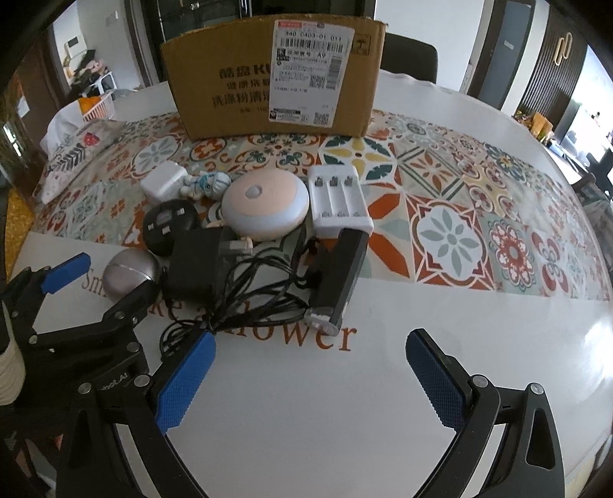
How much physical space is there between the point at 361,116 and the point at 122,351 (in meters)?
0.297

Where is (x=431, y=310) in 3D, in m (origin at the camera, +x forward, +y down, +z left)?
(0.162, 0.036, -0.093)

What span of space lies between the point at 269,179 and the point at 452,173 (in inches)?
8.75

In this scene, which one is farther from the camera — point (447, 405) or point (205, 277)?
point (205, 277)

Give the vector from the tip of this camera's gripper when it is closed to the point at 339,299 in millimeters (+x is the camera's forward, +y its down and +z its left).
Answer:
(8, -15, -16)

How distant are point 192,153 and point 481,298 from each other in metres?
0.352

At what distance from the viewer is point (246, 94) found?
20.2cm

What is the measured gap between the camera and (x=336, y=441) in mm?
122

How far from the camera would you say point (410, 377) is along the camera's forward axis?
140 millimetres

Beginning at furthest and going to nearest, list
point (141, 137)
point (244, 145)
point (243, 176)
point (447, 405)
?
point (141, 137)
point (244, 145)
point (243, 176)
point (447, 405)

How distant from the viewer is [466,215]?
20.8 centimetres

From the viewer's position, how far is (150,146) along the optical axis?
26.7 cm

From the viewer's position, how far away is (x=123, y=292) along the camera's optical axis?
140 mm

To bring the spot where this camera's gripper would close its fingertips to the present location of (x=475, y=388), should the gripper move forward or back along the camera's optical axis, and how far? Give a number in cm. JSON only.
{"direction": "back", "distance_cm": 7.0}

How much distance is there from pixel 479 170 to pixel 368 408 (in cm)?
32.5

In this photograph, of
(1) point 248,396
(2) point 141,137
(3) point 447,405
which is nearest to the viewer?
(3) point 447,405

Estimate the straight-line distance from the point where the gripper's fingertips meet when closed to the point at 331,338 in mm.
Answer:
31

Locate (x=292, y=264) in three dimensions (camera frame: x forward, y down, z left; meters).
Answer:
(0.176, 0.001, 0.013)

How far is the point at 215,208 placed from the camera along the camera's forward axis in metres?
0.205

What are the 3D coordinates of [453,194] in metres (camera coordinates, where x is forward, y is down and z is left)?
(0.221, -0.077, -0.159)

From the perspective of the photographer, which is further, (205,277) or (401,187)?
(401,187)

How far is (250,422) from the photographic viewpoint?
4.98 inches

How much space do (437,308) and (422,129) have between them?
0.916ft

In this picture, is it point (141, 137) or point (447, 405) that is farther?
point (141, 137)

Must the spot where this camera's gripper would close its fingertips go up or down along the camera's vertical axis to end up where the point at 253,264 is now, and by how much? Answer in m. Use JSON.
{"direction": "up", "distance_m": 0.036}

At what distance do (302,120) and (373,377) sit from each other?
265 millimetres

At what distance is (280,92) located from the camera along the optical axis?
0.202 meters
